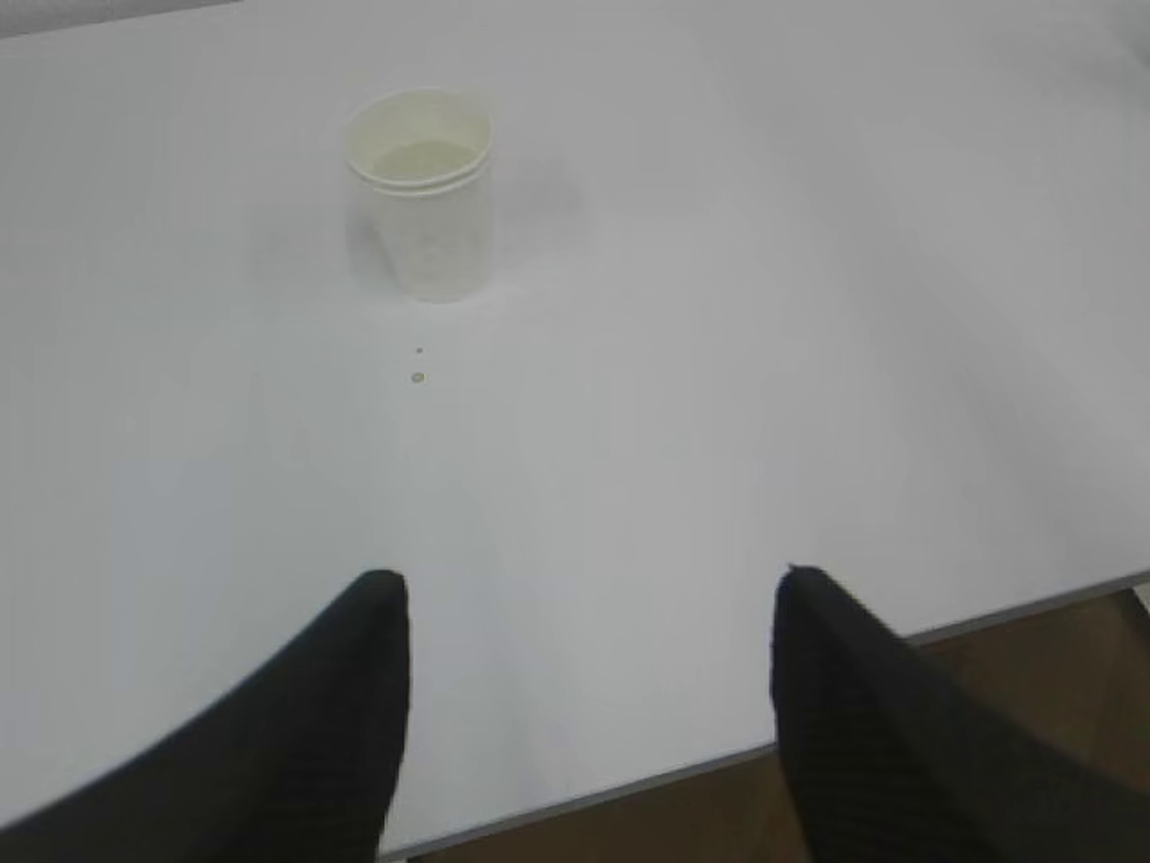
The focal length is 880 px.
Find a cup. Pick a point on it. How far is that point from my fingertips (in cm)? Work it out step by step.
Where the fingertips would meet: pixel (592, 635), depth: about 12.0 cm
Cup: pixel (417, 142), depth: about 46.1 cm
Ahead = object depth - fingertip depth = 46.1 - 12.0 = 34.1 cm
Right of the fingertips: about -8.4 cm
Down from the fingertips: about -16.7 cm
Straight-line distance = sqrt(ahead^2 + right^2 + down^2) = sqrt(34.1^2 + (-8.4)^2 + (-16.7)^2) = 38.9 cm
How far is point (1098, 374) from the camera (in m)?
0.427
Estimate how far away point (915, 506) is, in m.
0.389
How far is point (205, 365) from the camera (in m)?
0.453
